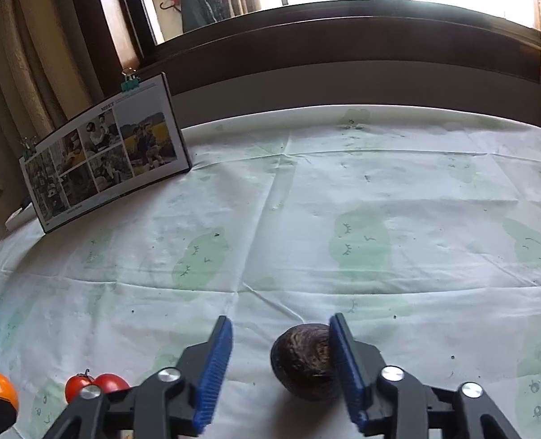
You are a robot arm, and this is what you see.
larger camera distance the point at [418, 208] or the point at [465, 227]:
point at [418, 208]
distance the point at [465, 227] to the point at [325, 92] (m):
0.53
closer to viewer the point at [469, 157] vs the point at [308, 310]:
point at [308, 310]
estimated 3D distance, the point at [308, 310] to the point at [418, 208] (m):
0.13
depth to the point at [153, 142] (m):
0.34
